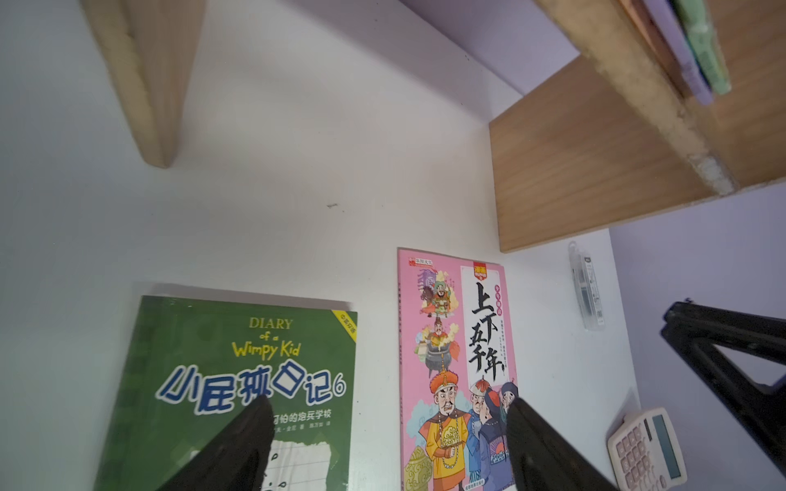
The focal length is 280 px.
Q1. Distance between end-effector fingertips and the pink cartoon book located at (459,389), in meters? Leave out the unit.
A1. 0.236

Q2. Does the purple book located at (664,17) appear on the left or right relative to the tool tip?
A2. right

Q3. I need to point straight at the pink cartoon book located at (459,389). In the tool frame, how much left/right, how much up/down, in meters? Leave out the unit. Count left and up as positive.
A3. (-0.076, -0.173)

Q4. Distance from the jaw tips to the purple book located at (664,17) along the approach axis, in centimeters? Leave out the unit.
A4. 6.5

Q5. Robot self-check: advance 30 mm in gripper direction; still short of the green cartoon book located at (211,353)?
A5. Yes.

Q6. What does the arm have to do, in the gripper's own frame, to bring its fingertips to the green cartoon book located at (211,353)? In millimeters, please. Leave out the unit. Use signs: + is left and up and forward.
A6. (+119, -51, +72)

